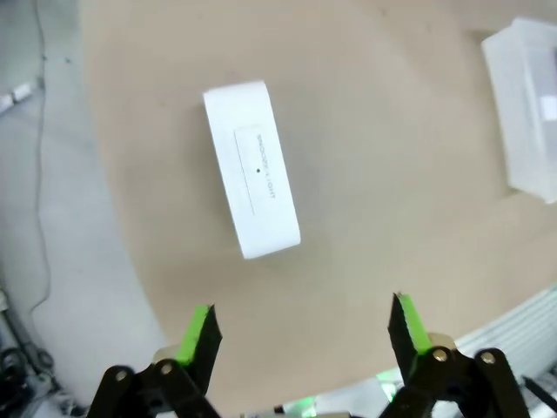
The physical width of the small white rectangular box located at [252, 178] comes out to 4.7cm.
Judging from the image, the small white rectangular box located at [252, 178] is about 13.2cm long.
